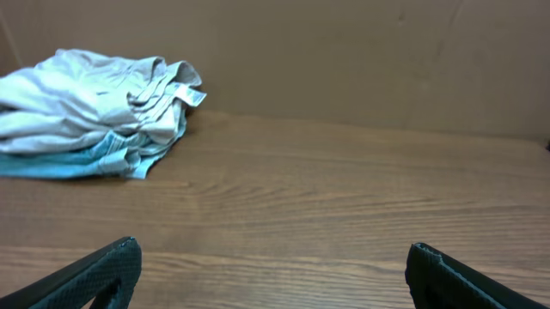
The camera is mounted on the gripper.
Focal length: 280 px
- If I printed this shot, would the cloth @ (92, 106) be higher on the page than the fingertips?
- Yes.
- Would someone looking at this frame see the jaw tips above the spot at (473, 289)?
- Yes.
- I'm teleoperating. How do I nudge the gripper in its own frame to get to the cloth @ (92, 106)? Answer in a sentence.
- Go 24.3 cm to the left, 3.1 cm down and 28.4 cm forward.
